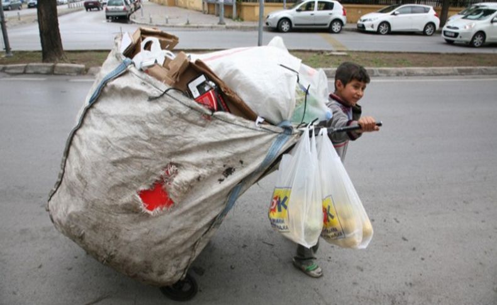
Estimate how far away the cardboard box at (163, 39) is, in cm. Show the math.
Opposite edges: (122, 52), (178, 41)
Actual span ≈ 37.0 cm
Span in pixels = √((178 - 122)² + (52 - 41)²) = 57 px
Focal length ≈ 390 px
Depth = focal length × actual span / span in pixels = 390 × 37.0 / 57 = 253.2 cm
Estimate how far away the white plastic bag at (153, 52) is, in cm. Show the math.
Opposite edges: (160, 43), (136, 67)
Actual span ≈ 18.4 cm
Span in pixels = √((160 - 136)² + (67 - 43)²) = 34 px
Depth = focal length × actual span / span in pixels = 390 × 18.4 / 34 = 211.1 cm
